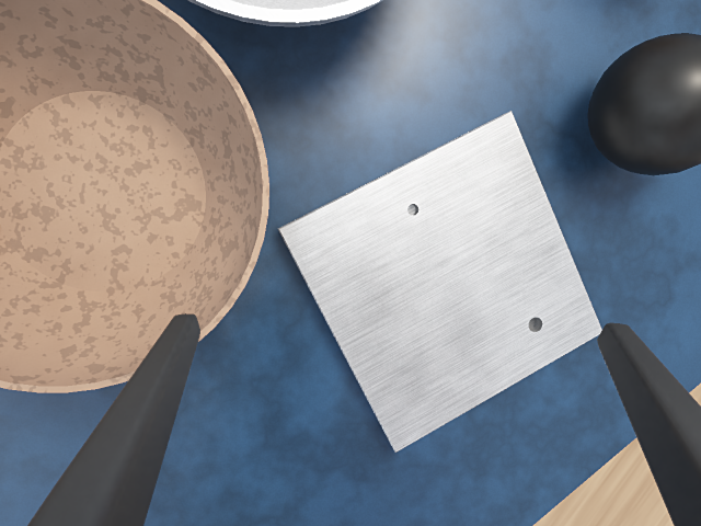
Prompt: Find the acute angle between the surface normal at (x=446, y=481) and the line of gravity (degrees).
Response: 0

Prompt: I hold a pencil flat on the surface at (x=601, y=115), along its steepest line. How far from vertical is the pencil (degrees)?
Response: 3

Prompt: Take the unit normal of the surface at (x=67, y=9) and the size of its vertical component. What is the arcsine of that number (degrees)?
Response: 25

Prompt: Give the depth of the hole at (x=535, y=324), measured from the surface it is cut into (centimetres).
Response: 0.6

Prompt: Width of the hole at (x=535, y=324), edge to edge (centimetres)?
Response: 0.7

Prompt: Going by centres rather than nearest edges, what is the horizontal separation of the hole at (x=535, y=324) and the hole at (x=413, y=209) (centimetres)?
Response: 8.1

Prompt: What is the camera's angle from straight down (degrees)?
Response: 11

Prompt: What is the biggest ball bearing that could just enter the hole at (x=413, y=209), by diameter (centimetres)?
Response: 0.5

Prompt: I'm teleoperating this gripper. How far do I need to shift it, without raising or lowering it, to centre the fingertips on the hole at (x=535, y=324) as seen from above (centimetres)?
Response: 9.4

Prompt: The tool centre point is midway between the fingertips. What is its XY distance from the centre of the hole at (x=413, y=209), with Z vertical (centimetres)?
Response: 4.3

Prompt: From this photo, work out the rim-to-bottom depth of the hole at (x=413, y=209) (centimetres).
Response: 0.4

